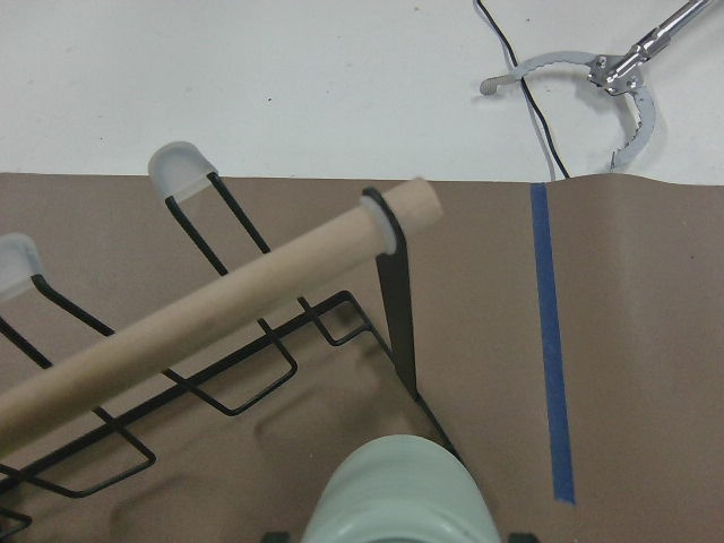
please estimate depth for point <707, 102>
(in centimeters) Format: JSON
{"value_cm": 50.0}
Depth check: is point <95, 306> in front of point <74, 111> from the camera's point of view? Format: JSON
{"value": true}
Depth-wise, which is further back, point <602, 274> or point <422, 50>? Format: JSON
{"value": "point <422, 50>"}
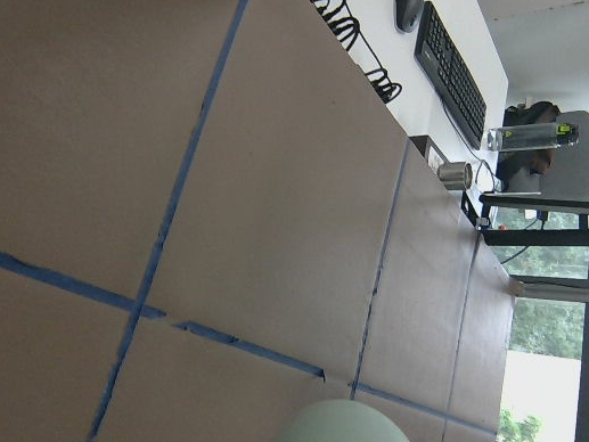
please estimate depth for point <84, 218>
(in centimeters) Format: JSON
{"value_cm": 39.4}
Depth check: is point <311, 129> in front of point <177, 90> from the camera's point of view? Format: JSON
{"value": false}
Depth-wise, which is further back, point <394, 132> or point <277, 332>? Format: JSON
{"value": "point <394, 132>"}
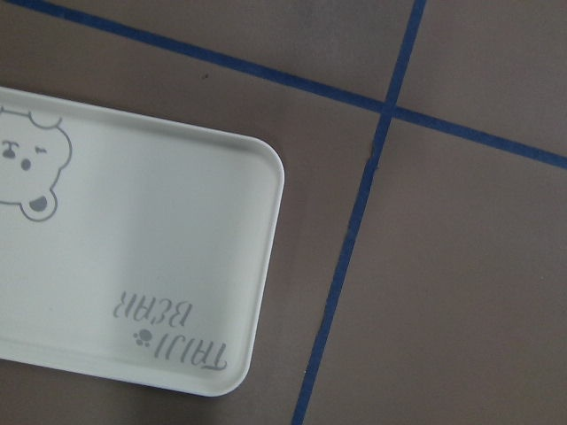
please estimate depth for point <279, 355>
(in centimeters) Format: JSON
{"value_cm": 36.4}
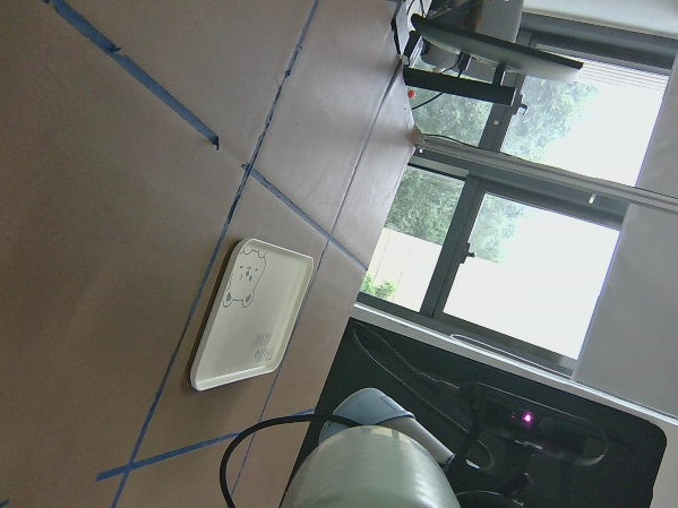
please estimate depth for point <122, 384>
(in centimeters) Format: JSON
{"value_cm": 56.5}
